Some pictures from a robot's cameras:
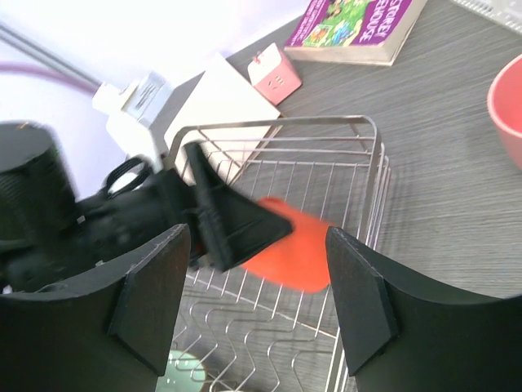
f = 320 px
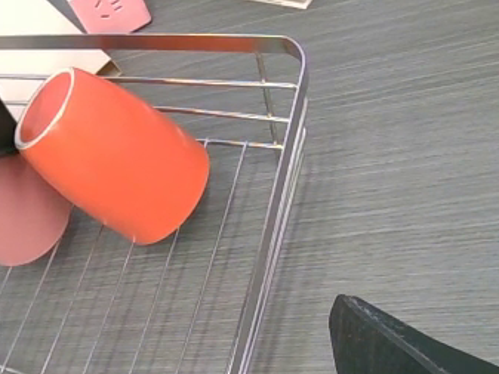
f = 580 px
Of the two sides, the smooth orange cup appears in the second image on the left.
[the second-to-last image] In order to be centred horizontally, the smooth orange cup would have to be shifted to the left.
